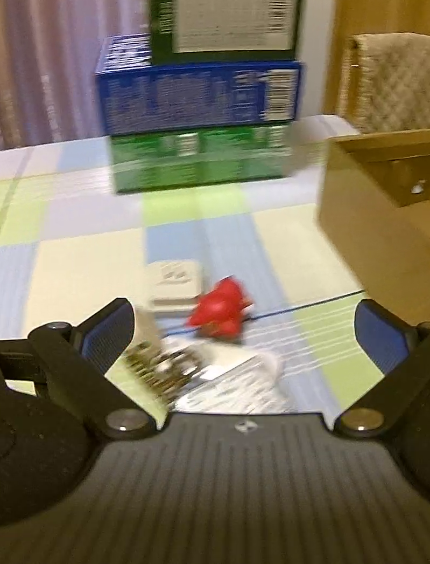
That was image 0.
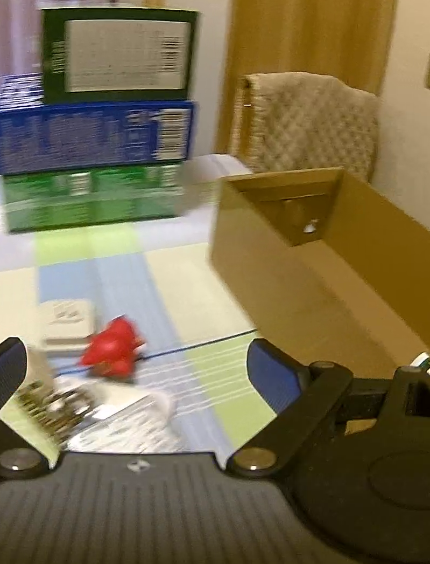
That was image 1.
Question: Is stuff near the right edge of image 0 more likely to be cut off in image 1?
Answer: No.

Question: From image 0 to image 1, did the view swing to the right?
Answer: Yes.

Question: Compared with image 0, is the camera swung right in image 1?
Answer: Yes.

